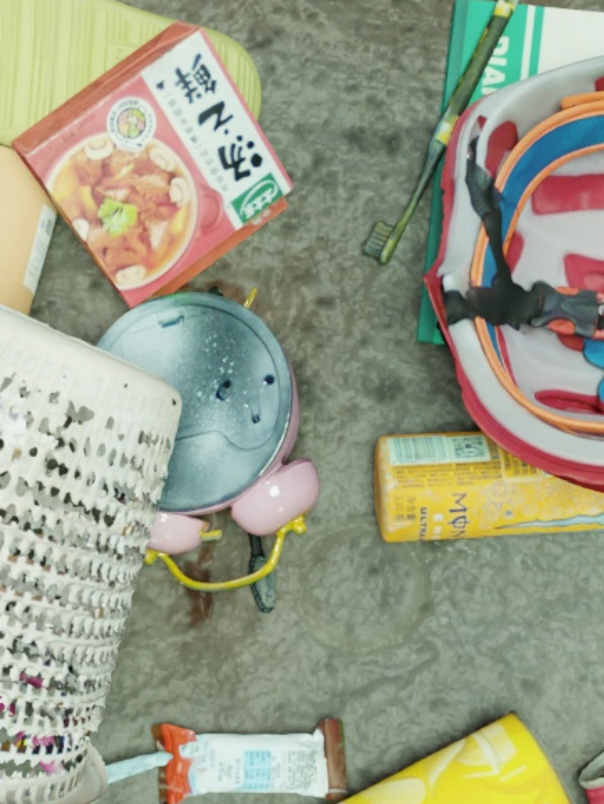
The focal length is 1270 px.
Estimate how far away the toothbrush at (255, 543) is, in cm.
71.2
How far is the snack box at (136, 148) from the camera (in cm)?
68.4
